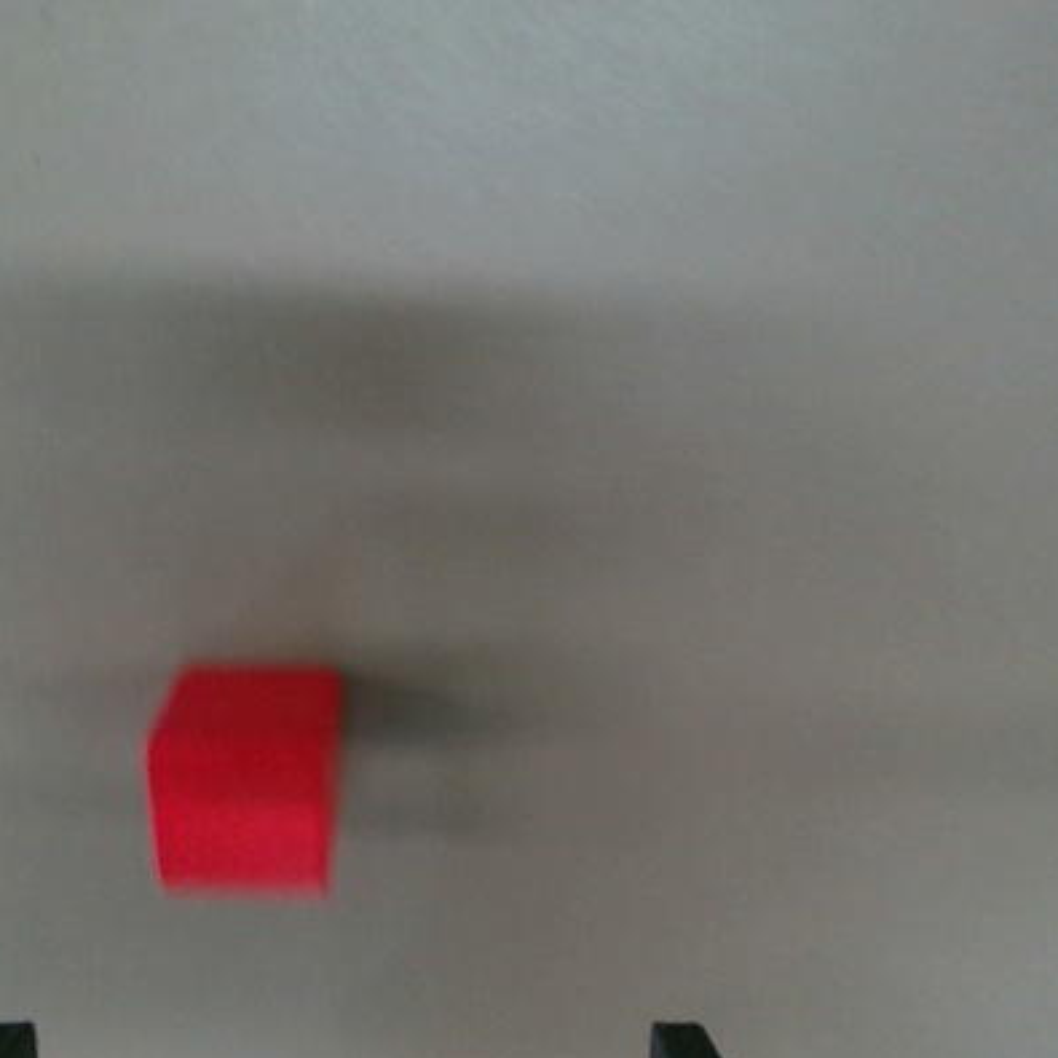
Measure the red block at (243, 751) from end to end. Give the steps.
Real span ≈ 6.6 cm
Edges: (243, 665), (243, 890)
Apparent span = 890 - 665 = 225 px
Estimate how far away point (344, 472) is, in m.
0.29
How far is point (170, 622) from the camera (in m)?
0.31
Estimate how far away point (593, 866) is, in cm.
34.5
